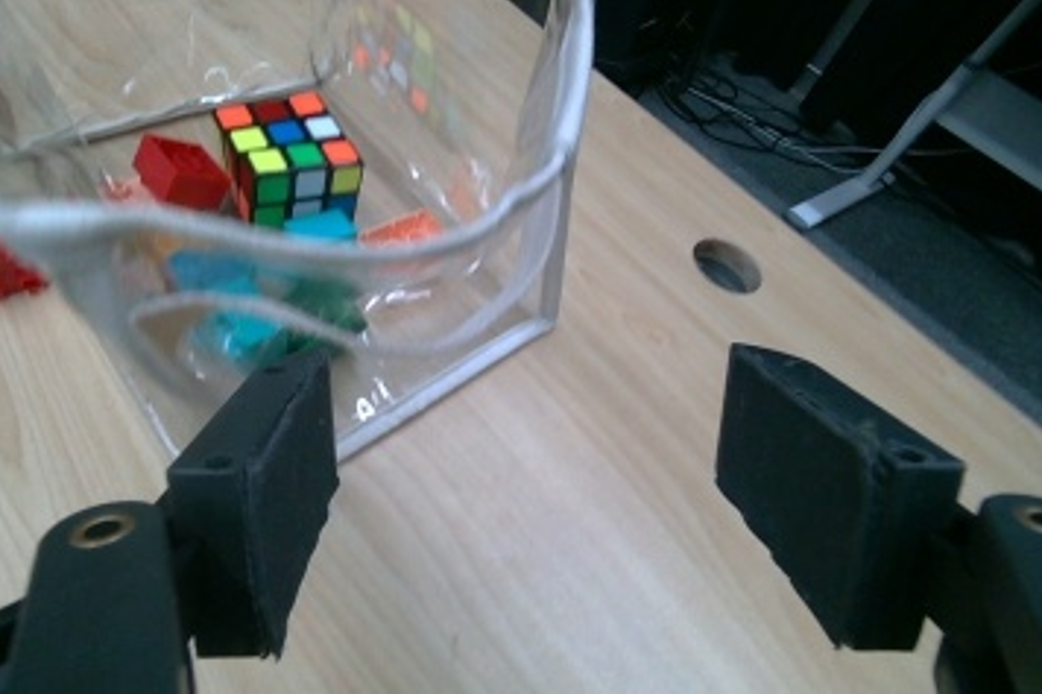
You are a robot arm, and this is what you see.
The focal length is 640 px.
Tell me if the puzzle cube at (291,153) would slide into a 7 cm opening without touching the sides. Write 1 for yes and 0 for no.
1
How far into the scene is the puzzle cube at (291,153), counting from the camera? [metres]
0.302 m
